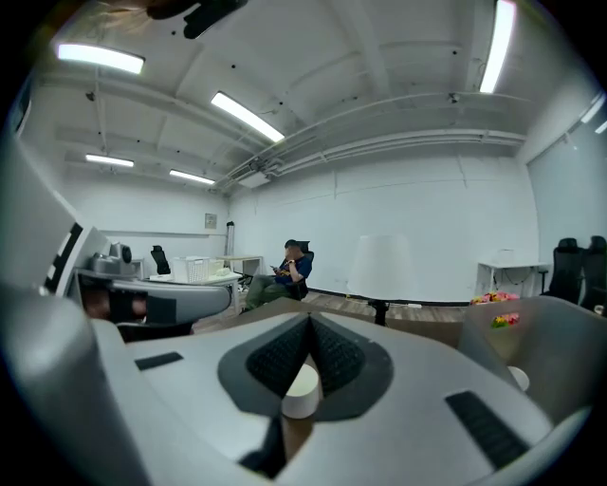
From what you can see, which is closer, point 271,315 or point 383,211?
point 271,315

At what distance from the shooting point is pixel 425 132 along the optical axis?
1455mm

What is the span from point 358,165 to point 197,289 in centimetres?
313.8

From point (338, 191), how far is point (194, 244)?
465.0 centimetres

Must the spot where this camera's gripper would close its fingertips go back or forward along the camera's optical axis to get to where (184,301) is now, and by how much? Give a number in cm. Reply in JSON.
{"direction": "back", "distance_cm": 2.6}

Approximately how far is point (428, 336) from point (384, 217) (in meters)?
2.288

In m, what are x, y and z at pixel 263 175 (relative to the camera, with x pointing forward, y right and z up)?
(3.248, -1.197, 1.659)

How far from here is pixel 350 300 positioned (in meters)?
2.516

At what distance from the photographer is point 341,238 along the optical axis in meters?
2.756

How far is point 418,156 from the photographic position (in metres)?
2.000

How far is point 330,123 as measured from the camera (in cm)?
239.7

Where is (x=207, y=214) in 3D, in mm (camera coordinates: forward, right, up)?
(4284, -3632, 942)

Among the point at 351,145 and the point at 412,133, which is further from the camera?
the point at 351,145

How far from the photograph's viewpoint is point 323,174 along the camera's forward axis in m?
2.991

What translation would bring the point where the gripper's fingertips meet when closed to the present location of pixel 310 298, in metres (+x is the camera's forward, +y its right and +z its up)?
(2.592, -0.010, -1.061)

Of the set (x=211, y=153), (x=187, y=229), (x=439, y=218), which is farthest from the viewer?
(x=187, y=229)

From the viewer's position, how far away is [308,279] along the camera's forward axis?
3136mm

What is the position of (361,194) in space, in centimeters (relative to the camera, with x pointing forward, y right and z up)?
(256.5, 95.9, 91.4)

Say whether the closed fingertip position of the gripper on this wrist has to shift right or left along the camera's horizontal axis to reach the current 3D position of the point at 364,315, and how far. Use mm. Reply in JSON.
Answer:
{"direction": "right", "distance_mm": 255}

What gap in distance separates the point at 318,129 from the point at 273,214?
232.2cm

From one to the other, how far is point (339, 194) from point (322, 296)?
210.8cm

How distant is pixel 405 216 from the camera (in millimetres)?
2163

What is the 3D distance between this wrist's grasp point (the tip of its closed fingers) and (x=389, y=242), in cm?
33.3

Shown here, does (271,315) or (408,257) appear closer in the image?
(408,257)

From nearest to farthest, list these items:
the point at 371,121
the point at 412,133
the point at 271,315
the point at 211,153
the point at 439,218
1. the point at 271,315
2. the point at 412,133
3. the point at 439,218
4. the point at 371,121
5. the point at 211,153

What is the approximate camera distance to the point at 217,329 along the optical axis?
455mm

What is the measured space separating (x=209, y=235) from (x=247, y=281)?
8.113 ft
